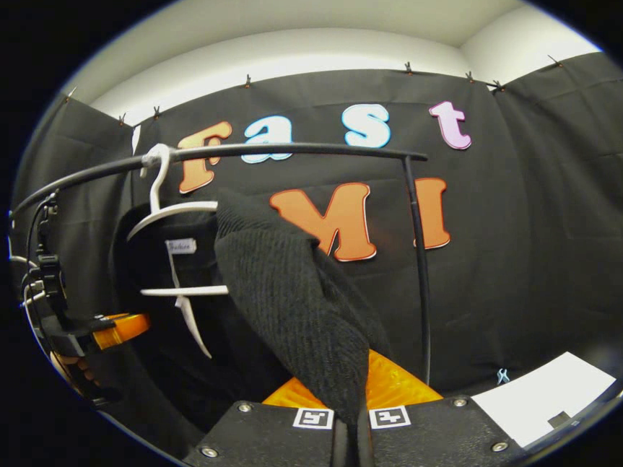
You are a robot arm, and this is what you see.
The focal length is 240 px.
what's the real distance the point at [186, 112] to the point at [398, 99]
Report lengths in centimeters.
About 112.3 cm.
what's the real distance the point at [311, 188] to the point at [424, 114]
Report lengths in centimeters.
About 69.9 cm.
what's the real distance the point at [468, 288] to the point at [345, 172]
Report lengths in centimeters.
About 81.4 cm.
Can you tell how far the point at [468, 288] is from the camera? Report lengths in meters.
The point at [468, 288] sits about 0.848 m away.
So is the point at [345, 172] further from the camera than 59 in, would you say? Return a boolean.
False
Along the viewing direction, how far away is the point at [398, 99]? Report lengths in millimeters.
The camera is 879 mm from the point at [398, 99].
